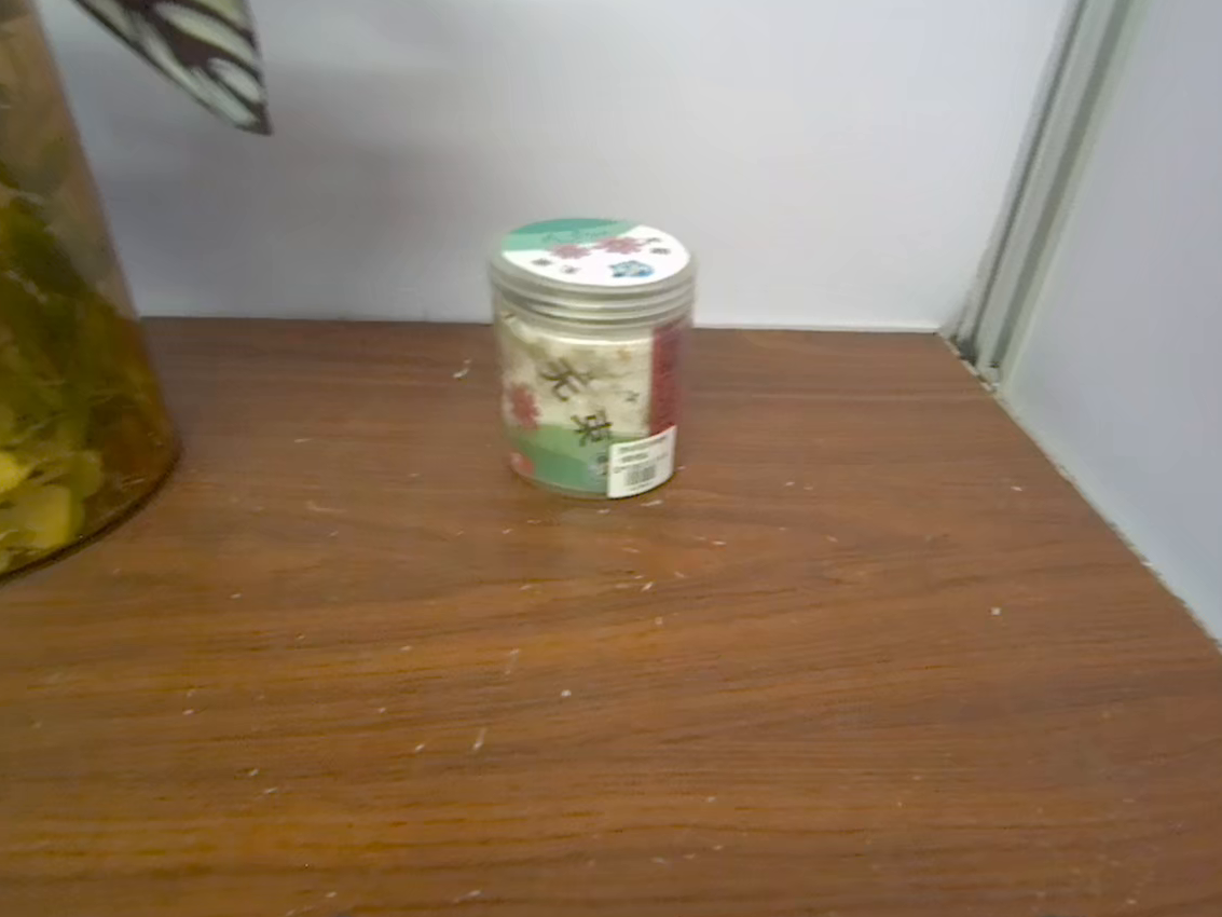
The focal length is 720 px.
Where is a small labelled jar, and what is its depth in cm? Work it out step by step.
Position in the image: (591, 278)
Opposite edges: (500, 354), (680, 362)
Size in the image = sqrt((680 - 500)^2 + (362 - 354)^2) = 180 px
True size: about 7.4 cm
Depth = focal length * true size / size in the image = 720 * 7.4 / 180 = 29.6 cm
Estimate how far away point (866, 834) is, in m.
0.208
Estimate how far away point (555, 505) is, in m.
0.320
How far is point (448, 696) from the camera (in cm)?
23.6
